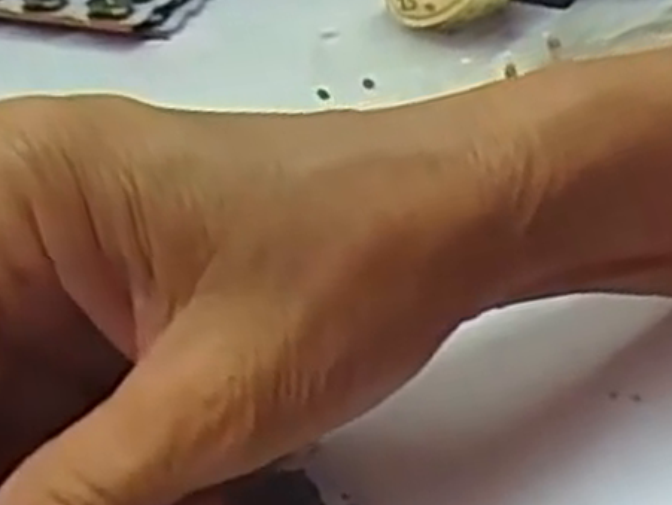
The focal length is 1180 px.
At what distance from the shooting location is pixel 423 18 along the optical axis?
43.2 centimetres

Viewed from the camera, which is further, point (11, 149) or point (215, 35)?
point (215, 35)

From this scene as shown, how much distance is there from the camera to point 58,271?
0.633 ft

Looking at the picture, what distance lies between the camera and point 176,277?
0.19 metres

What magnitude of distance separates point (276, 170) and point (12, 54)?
280mm

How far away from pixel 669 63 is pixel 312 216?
0.10 metres

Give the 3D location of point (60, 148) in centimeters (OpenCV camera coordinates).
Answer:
(-4.4, -1.7, 18.8)

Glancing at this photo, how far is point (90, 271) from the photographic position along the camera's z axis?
194 mm

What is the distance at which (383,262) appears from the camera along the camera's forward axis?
19.8 cm

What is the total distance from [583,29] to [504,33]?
29 millimetres

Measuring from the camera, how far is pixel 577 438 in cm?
26.3

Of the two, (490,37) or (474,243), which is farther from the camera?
(490,37)

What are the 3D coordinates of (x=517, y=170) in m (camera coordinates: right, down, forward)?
(0.032, -0.015, 0.212)

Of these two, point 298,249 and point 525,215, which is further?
point 525,215

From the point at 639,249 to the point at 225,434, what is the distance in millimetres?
100

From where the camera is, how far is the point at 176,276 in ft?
0.63

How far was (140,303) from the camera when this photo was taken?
19.8 centimetres

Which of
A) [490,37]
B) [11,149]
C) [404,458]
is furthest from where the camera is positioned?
[490,37]

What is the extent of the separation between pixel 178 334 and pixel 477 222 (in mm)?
56

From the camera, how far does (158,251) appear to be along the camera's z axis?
192 mm

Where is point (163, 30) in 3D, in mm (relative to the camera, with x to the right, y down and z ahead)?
(-66, -84, 452)

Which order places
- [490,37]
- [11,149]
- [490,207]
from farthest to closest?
1. [490,37]
2. [490,207]
3. [11,149]

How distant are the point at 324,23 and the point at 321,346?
0.28 metres
